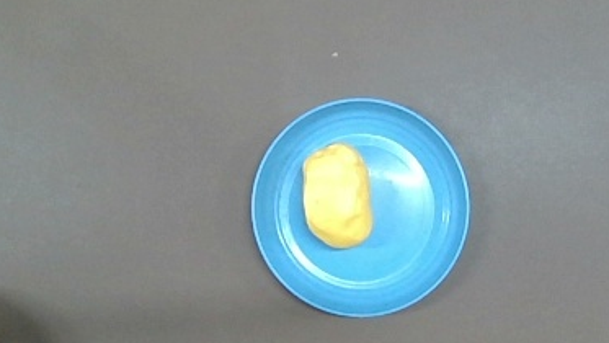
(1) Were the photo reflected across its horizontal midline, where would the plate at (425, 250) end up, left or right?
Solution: right
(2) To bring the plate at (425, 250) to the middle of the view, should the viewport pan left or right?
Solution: right
